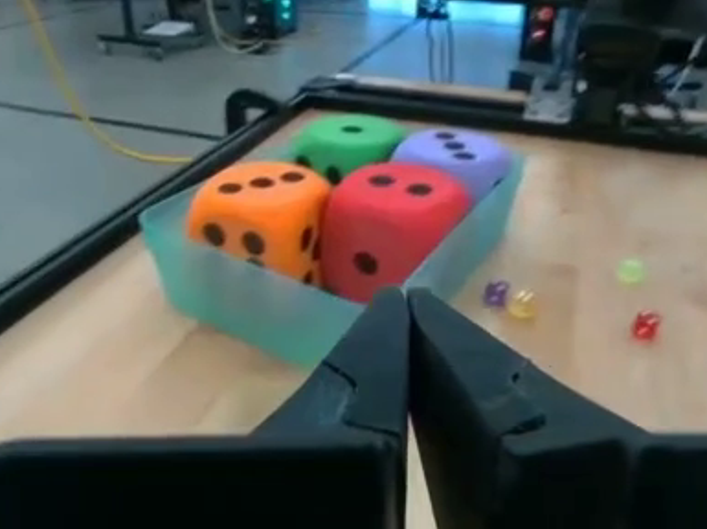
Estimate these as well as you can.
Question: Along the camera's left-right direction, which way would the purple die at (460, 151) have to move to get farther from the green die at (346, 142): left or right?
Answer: right

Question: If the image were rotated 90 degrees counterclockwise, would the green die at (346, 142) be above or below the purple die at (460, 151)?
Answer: below

